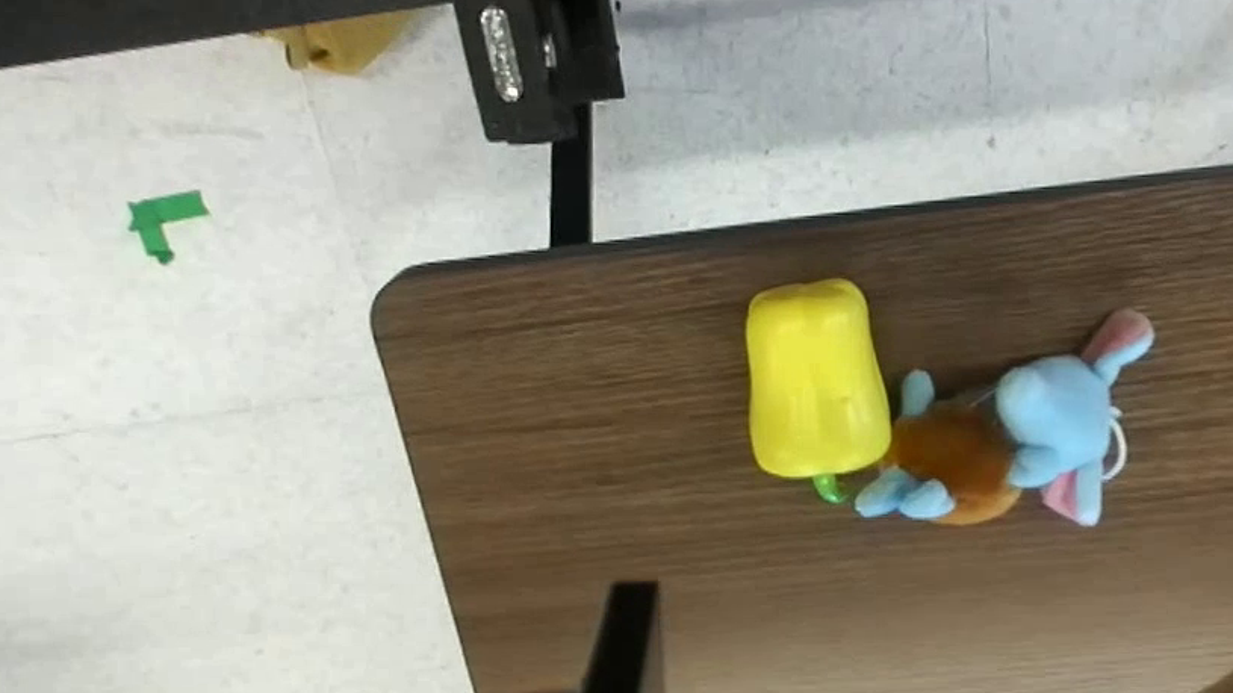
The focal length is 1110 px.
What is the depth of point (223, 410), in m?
1.103
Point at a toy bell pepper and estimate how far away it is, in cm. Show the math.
Position in the image: (822, 425)
Edges: (751, 402), (883, 383)
Span in the image = √((883 − 751)² + (402 − 383)²) = 133 px
Actual span ≈ 3.7 cm
Distance = focal length × actual span ÷ span in the image = 1110 × 3.7 ÷ 133 = 30.9 cm
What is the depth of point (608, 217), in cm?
99.1
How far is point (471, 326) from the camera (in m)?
0.363
